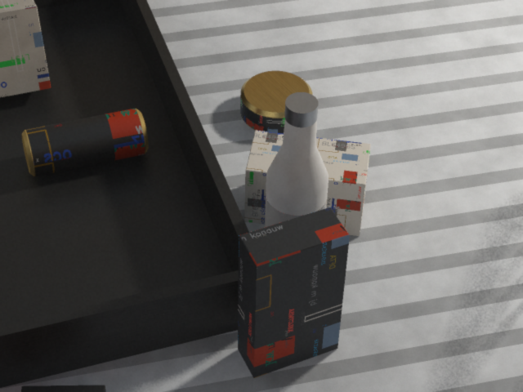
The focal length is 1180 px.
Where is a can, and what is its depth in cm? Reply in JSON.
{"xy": [85, 142], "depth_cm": 130.4}
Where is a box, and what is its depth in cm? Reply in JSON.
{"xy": [291, 291], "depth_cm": 107.0}
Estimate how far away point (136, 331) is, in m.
1.132
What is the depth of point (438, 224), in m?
1.291
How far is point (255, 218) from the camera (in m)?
1.281
